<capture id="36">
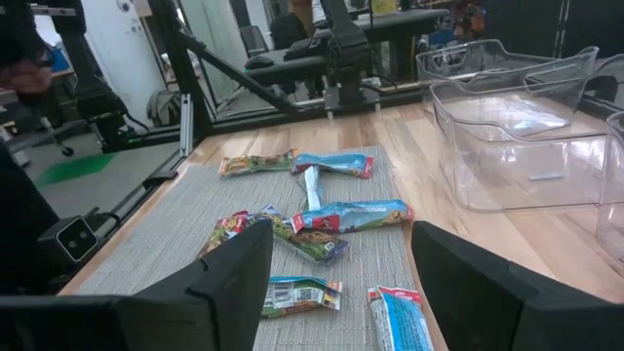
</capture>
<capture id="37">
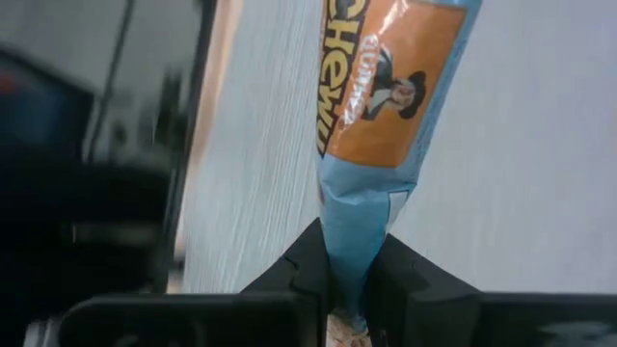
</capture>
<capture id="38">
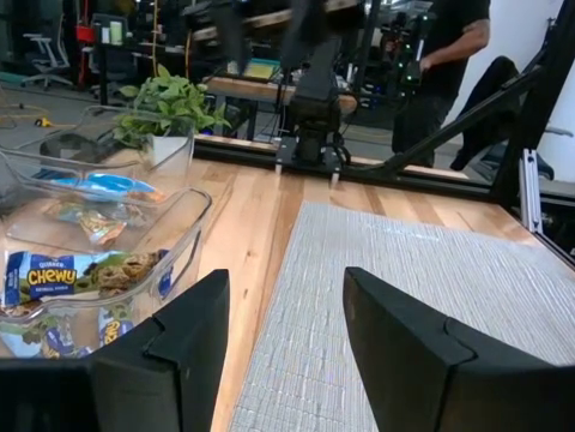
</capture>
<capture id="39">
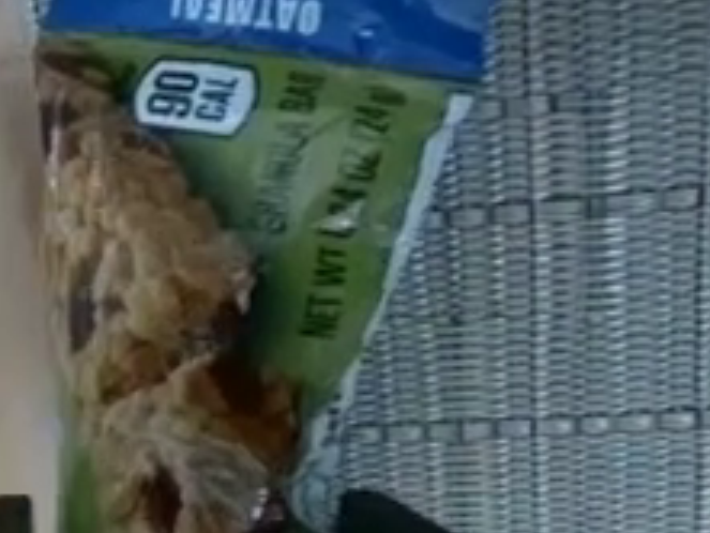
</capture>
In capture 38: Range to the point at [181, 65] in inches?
178.7 inches
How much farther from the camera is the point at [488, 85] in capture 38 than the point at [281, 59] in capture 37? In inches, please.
101.1 inches
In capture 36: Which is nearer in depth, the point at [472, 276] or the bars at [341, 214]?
the point at [472, 276]
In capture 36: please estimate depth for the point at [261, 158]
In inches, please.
21.6 inches
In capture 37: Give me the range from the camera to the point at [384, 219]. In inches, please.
2.6 inches
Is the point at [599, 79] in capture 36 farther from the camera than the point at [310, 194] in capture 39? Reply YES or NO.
YES
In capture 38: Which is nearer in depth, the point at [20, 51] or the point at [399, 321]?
the point at [399, 321]
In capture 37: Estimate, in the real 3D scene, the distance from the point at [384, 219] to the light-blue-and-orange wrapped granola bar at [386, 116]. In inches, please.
0.9 inches
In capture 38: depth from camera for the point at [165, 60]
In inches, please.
178.2 inches
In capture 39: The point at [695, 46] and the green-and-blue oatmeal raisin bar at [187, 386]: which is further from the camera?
the point at [695, 46]
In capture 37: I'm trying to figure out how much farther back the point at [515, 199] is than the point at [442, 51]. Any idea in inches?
6.9 inches
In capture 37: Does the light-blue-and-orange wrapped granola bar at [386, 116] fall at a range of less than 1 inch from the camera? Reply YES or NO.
NO
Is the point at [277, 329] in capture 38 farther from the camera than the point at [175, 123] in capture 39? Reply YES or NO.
YES
